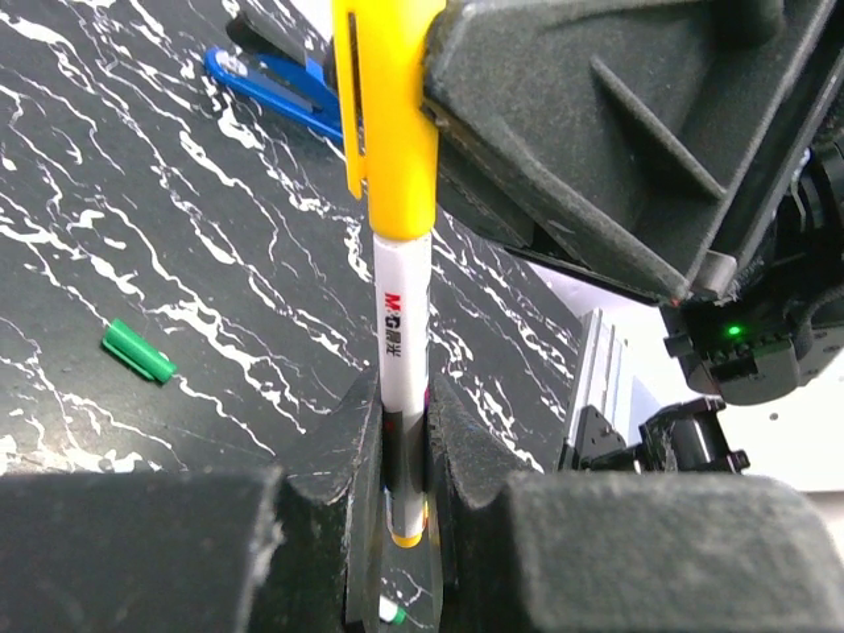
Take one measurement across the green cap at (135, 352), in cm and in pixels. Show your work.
True size ≈ 4.1 cm
Edges: (106, 330), (168, 379)
Apparent size = √((168 − 106)² + (379 − 330)²) = 79 px
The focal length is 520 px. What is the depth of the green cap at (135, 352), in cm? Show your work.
Distance from the camera = focal length × true size ÷ apparent size = 520 × 4.1 ÷ 79 = 27.0 cm
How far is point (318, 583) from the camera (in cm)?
5.8
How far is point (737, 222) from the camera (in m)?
0.122
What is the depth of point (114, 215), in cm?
31.6
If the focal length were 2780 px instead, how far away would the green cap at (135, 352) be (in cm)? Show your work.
Distance from the camera = focal length × true size ÷ apparent size = 2780 × 4.1 ÷ 79 = 144.3 cm
